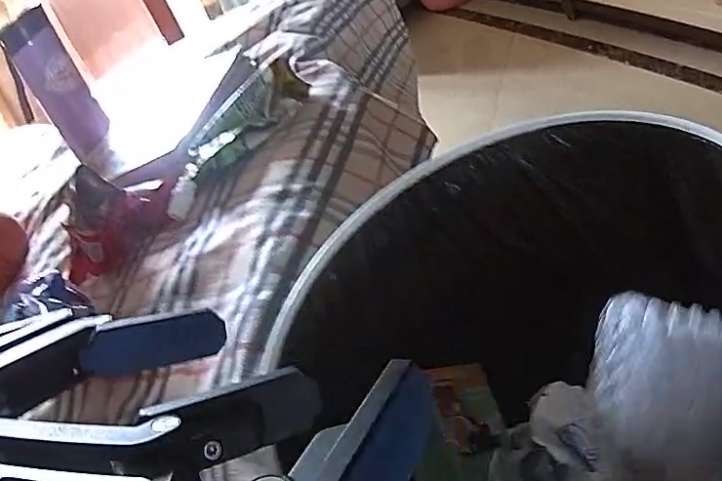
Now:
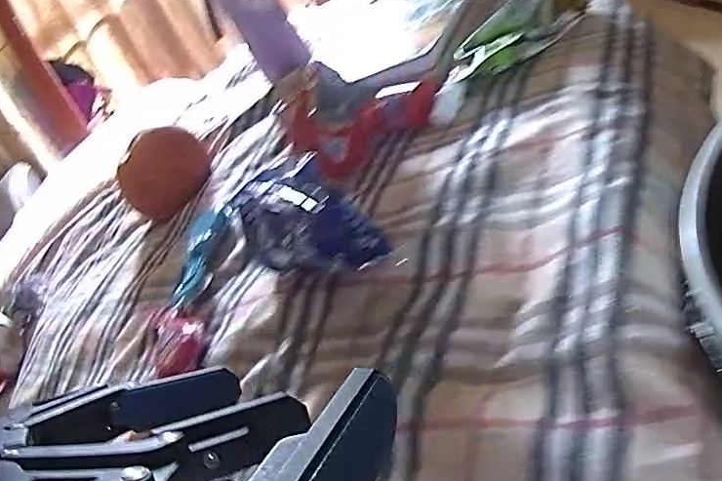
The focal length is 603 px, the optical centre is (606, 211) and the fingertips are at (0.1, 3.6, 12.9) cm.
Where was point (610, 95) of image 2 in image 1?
[290, 196]
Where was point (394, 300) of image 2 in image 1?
[121, 395]
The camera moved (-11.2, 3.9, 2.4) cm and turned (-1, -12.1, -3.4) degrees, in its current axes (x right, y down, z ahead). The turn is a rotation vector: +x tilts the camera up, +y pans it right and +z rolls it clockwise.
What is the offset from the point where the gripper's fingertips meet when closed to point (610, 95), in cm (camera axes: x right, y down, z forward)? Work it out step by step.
Match in image 1: (290, 196)
Lens distortion: too large to triangulate
Depth: about 31.9 cm
Right of the camera = (x - centre x) * depth / focal length = (610 - 606) * 31.9 / 603 = 0.2 cm
Down from the camera = (y - centre y) * depth / focal length = (95 - 211) * 31.9 / 603 = -6.1 cm
Offset = (right, down, depth) - fingertips = (0.2, -6.1, 31.9) - (0.1, 3.6, 12.9) = (0.1, -9.7, 19.0) cm
Between the fingers? no
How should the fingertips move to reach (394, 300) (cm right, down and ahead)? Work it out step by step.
Match in image 1: (121, 395)
Lens distortion: too large to triangulate
Depth: about 25.9 cm
Right of the camera: about -9.6 cm
Down from the camera: about 4.1 cm
Offset = (right, down, depth) - fingertips = (-9.6, 4.1, 25.9) - (0.1, 3.6, 12.9) = (-9.7, 0.5, 13.0) cm
Between the fingers? no
